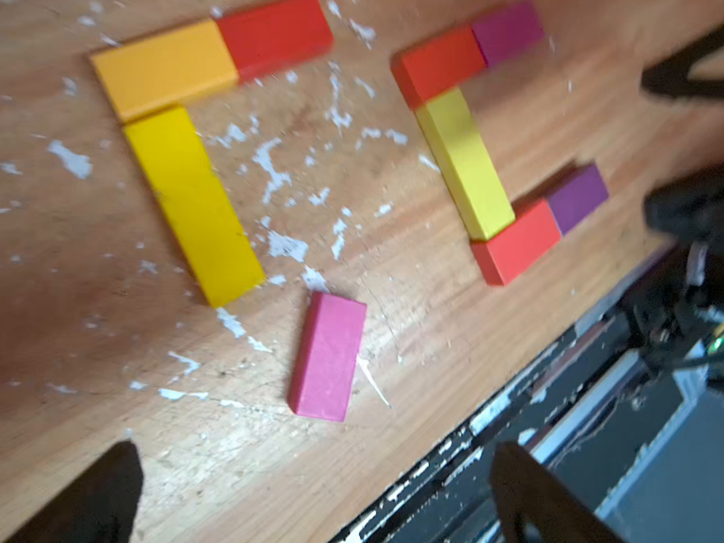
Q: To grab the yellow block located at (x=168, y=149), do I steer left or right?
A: It's left for the yellow block located at (x=168, y=149).
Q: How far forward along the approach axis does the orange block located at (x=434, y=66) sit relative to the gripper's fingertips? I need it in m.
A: Approx. 0.195 m.
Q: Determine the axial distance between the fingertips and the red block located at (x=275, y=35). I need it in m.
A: 0.165 m forward.
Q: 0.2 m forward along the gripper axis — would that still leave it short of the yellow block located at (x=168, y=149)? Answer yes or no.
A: no
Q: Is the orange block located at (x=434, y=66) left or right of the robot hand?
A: Right, I think.
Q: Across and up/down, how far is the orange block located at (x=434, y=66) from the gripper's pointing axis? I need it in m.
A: You'd move 0.075 m right and 0.073 m up.
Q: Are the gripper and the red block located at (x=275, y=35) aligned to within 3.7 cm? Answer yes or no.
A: no
